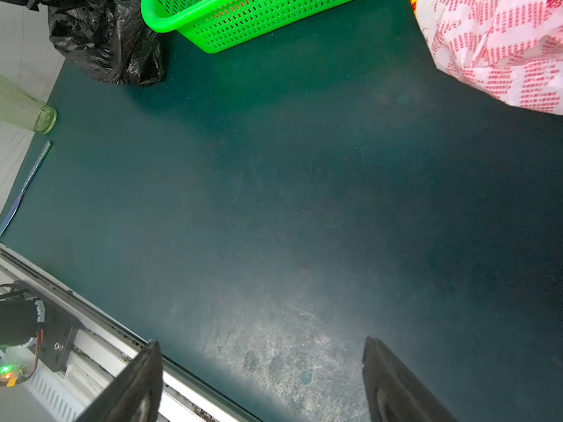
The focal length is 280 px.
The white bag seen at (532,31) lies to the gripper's right.
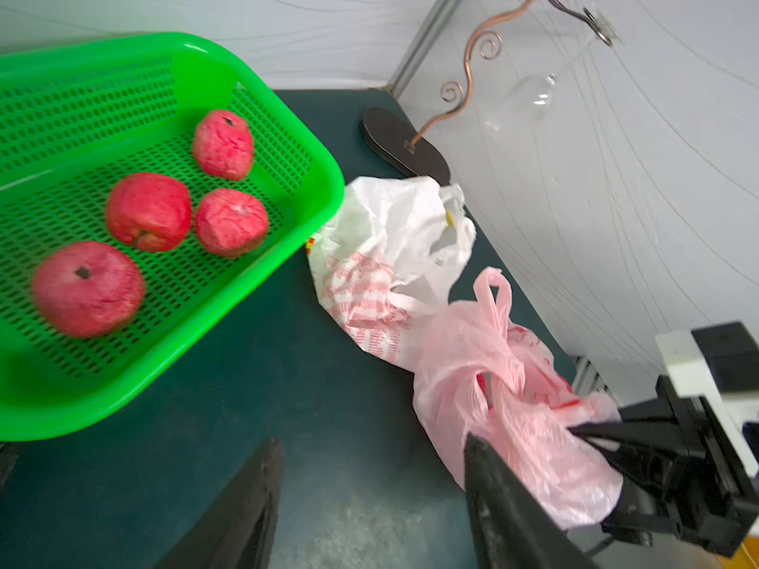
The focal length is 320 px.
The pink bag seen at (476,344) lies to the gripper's right.
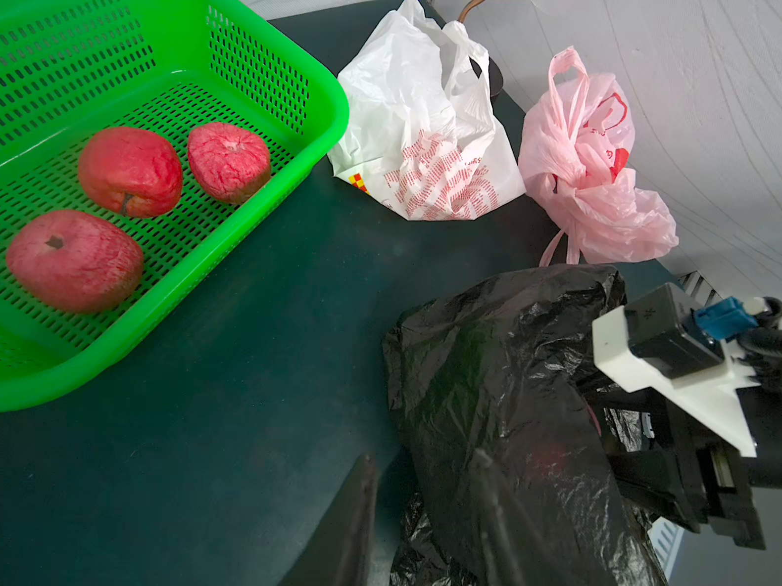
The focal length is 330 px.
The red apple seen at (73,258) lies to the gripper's left.
